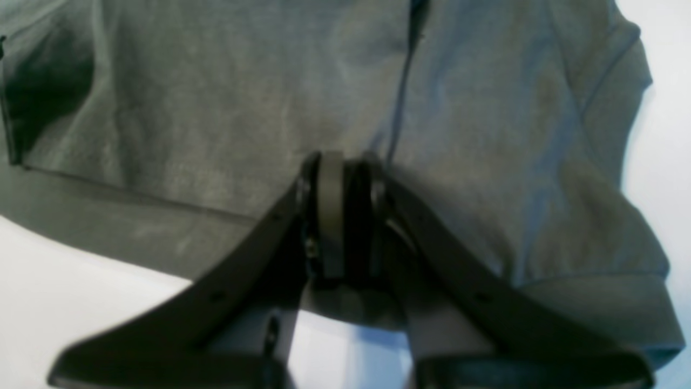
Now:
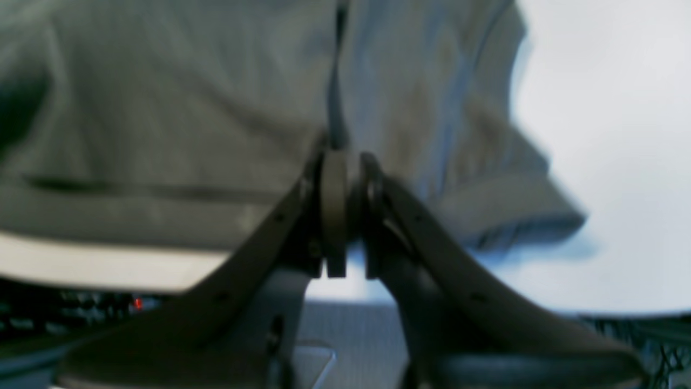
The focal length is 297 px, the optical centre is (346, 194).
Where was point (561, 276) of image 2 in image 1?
out of view
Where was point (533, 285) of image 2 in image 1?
out of view
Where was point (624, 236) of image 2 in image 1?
out of view
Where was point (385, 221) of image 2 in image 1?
on the gripper
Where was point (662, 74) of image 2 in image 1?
out of view
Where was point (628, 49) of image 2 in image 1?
out of view
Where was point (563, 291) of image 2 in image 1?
out of view
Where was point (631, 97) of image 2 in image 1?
out of view
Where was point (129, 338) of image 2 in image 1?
on the gripper
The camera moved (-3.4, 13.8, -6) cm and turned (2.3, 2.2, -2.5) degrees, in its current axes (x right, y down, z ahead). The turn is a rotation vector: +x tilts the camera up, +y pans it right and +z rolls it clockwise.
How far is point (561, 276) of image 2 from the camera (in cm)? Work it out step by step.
Match in image 1: out of view, so can't triangulate
Estimated depth: about 13.0 cm
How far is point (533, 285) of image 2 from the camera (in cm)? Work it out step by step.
Match in image 1: out of view, so can't triangulate
Estimated depth: about 12.8 cm
